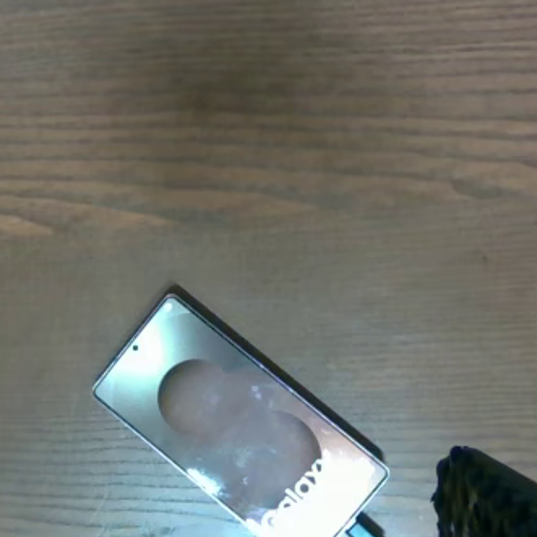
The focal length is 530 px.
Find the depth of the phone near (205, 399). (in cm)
30.3 centimeters
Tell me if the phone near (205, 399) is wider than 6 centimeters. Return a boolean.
true
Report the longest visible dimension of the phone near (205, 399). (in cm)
16.3 centimeters
